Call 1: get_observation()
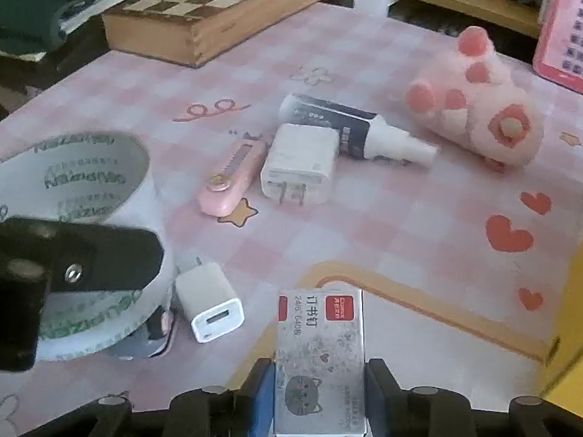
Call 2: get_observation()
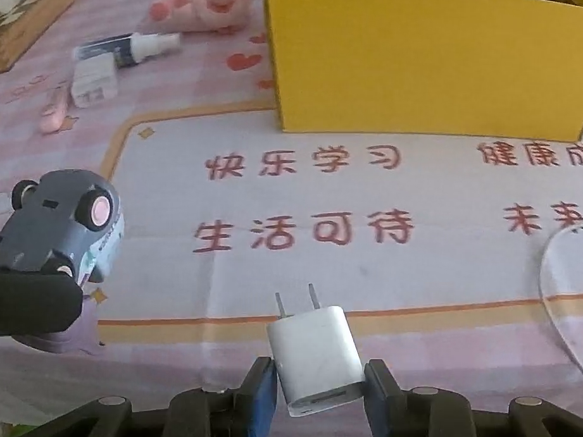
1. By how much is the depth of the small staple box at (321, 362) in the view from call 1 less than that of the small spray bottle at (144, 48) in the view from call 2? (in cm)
26.6cm
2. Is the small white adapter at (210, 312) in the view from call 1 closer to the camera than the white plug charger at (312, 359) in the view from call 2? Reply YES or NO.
NO
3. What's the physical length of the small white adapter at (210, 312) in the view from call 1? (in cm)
roughly 3.9cm
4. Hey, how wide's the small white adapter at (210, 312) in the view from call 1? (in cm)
roughly 2.8cm
